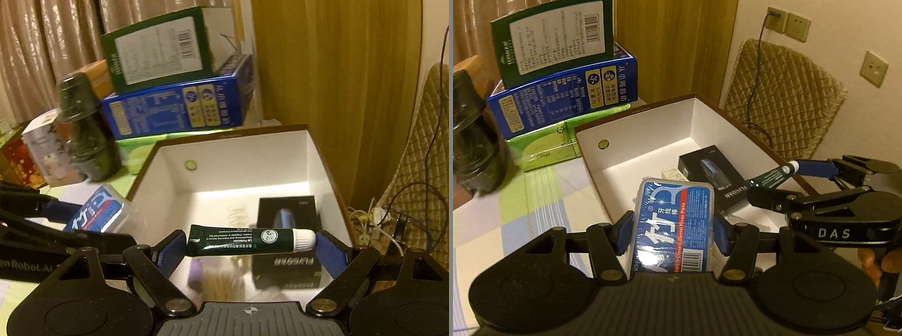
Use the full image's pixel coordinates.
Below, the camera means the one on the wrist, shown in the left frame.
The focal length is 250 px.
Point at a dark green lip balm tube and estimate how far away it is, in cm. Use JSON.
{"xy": [247, 240], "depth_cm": 13.6}
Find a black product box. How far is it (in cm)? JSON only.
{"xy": [286, 220], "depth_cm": 31.1}
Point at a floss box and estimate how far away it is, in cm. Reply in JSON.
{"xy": [96, 210], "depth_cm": 16.3}
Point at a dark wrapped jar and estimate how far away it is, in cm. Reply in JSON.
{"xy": [85, 134], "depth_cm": 43.9}
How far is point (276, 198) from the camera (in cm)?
34.6
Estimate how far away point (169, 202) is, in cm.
40.2
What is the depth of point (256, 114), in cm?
58.2
